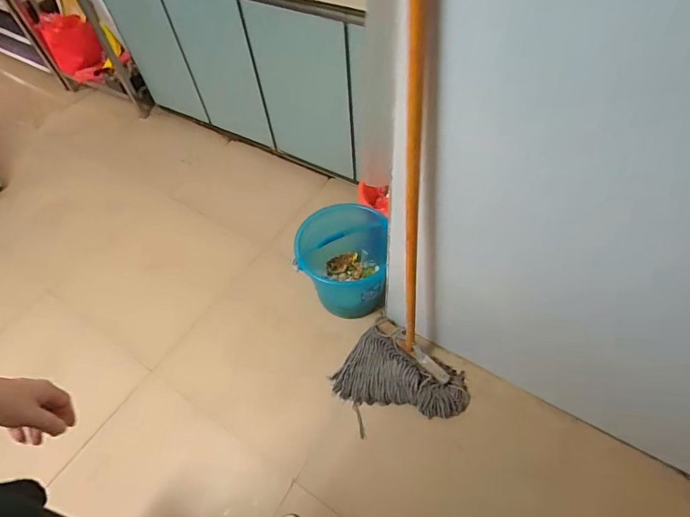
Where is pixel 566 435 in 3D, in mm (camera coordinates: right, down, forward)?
(623, 499, 1110)

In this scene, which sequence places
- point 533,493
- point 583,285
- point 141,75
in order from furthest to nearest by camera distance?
point 141,75, point 583,285, point 533,493

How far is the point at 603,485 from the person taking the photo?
1029mm

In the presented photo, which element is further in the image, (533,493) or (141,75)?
(141,75)

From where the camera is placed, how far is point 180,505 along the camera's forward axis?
3.651 ft

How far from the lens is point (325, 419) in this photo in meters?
1.221

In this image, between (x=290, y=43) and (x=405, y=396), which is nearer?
(x=405, y=396)

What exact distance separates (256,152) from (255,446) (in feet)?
4.671

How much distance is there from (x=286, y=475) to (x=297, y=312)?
0.563m

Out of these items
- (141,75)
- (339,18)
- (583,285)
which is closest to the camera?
(339,18)

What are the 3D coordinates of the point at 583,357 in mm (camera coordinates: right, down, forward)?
(836, 347, 1386)

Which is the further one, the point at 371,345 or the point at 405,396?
the point at 371,345

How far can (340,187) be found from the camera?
1.874 meters

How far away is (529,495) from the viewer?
1.053m

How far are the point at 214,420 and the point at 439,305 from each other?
89.9 cm

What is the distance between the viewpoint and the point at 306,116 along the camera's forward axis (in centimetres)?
168.3

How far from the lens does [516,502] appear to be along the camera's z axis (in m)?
1.049

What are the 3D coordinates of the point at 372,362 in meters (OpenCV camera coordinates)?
(0.088, 0.334, 1.272)

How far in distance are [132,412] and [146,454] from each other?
0.158m

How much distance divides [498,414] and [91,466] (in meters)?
1.223

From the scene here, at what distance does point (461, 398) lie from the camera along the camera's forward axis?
1.178m

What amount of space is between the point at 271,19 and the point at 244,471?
147.3cm

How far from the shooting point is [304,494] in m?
1.102
